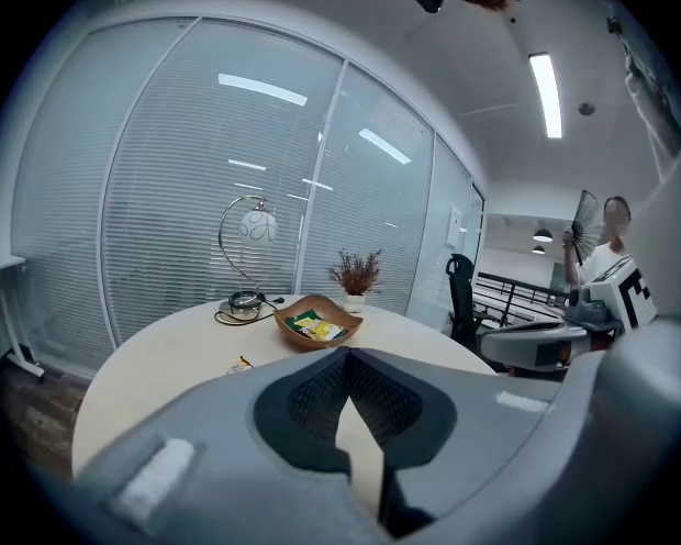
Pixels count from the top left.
the camera and the wooden bowl at (289, 320) less than 100 cm apart? True or false? -> True.
Quick one: depth of the small orange packet at (238, 366), in centimetres? -> 25.8 cm.
I want to know how far the small orange packet at (238, 366) is from the point at (252, 323). Use centimetres. -> 23.9 cm.
is the point at (310, 224) nearer to camera compared to the point at (252, 323)
True or false? -> False.
How far is the point at (249, 322) from where the picture was taken, in centimetres? -> 47.8 cm.
Please give distance of the point at (249, 322) from the wooden bowl at (289, 320). Use centimetres. -> 13.6 cm.
